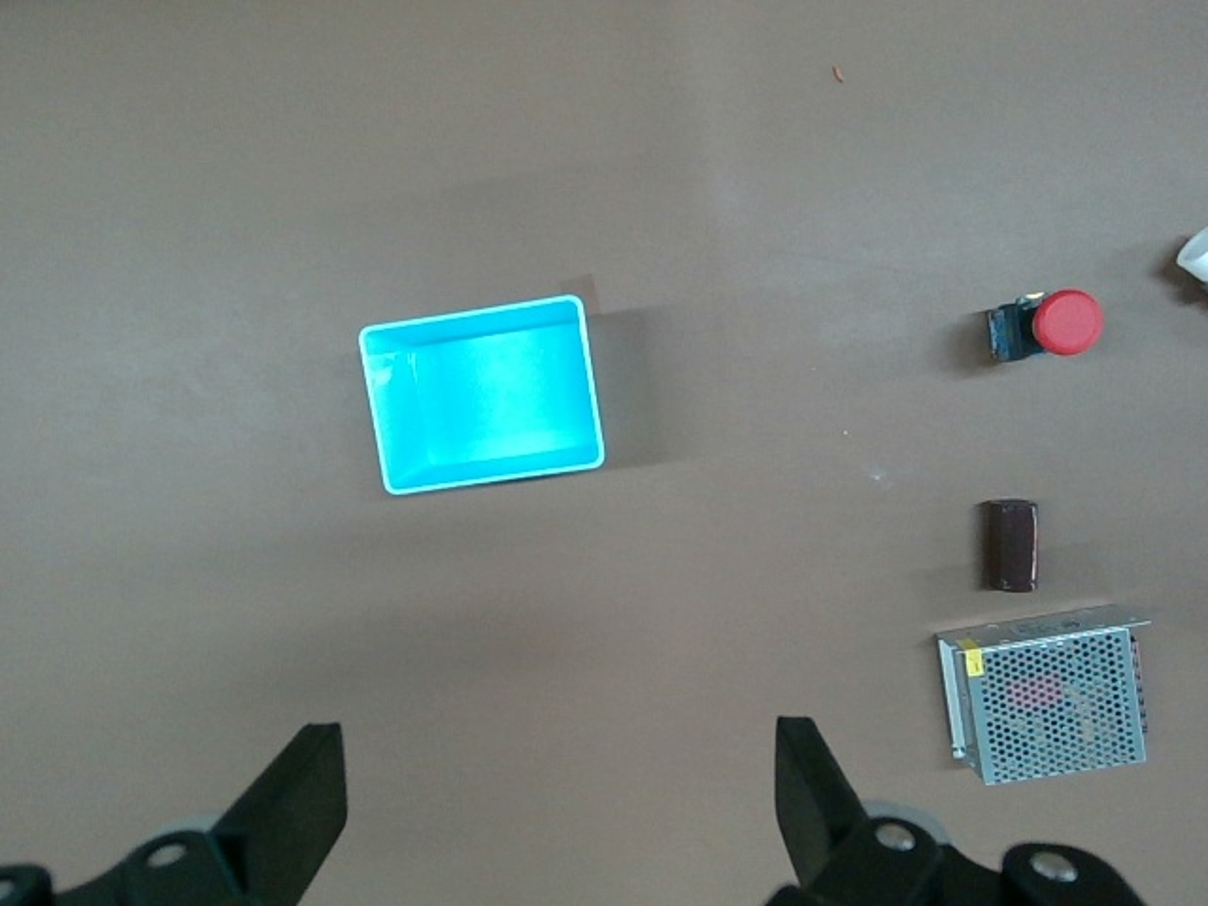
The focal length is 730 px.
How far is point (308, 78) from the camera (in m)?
0.514
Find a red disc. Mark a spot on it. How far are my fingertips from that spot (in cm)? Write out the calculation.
Where the fingertips would meet: pixel (564, 737), depth: about 16.4 cm
Red disc: pixel (1067, 325), depth: about 42.8 cm
Ahead = object depth - fingertip depth = 42.8 - 16.4 = 26.4 cm
Right of the fingertips: about 28.0 cm
Down from the fingertips: about -14.2 cm
Total distance = sqrt(ahead^2 + right^2 + down^2) = sqrt(26.4^2 + 28.0^2 + (-14.2)^2) = 41.0 cm
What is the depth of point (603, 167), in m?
0.508
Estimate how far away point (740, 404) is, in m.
0.519
